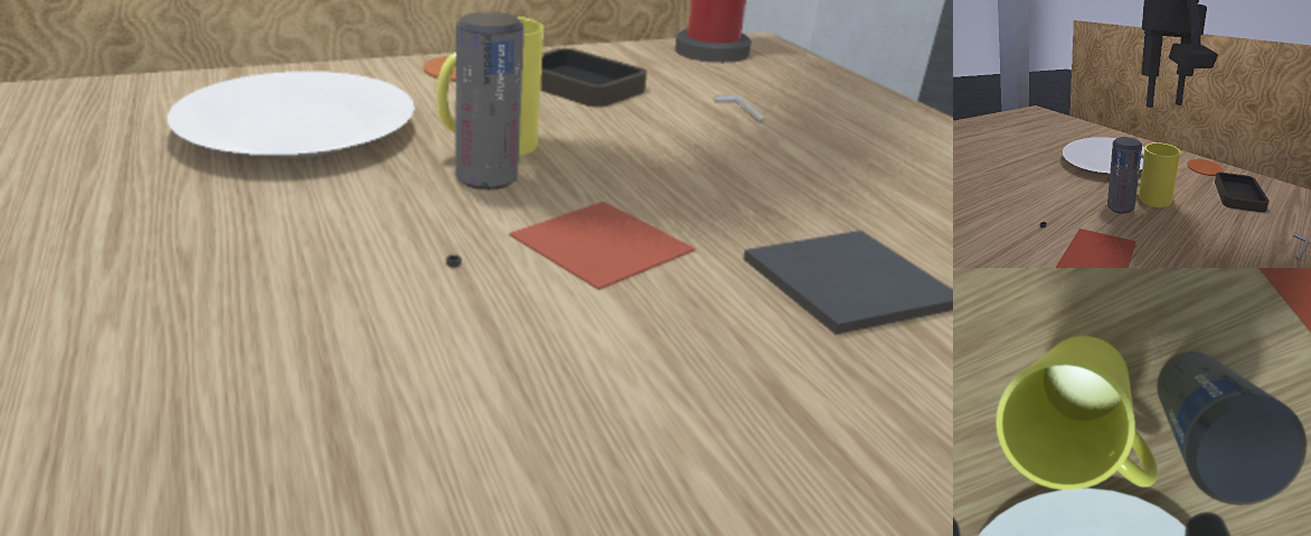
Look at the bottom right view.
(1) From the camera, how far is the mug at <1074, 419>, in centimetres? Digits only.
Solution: 28.8
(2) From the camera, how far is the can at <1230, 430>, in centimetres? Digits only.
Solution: 15.6
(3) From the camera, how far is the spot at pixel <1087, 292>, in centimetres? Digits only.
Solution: 26.6
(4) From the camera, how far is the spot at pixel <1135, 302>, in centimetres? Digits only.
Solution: 26.9
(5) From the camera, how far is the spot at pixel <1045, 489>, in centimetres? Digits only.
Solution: 31.0
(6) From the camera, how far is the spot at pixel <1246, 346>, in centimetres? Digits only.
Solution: 28.2
